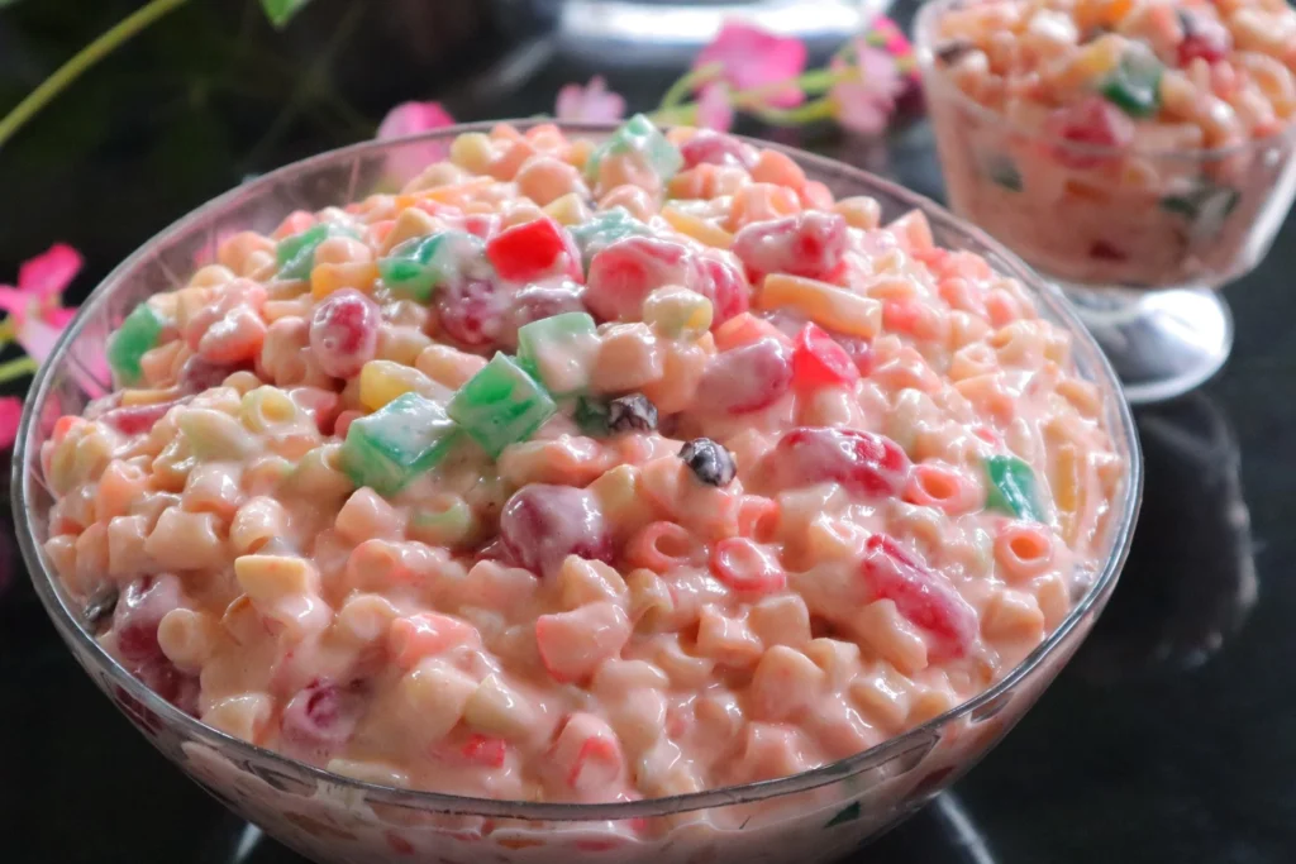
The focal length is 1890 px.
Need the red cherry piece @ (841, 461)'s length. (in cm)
2.4 cm
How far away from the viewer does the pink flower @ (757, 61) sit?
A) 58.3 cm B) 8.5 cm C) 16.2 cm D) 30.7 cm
A
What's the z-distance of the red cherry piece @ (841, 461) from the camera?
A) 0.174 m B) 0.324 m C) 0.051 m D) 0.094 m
B
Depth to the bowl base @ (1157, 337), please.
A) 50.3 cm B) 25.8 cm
A
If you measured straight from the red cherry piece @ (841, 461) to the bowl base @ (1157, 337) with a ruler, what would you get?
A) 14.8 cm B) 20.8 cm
B
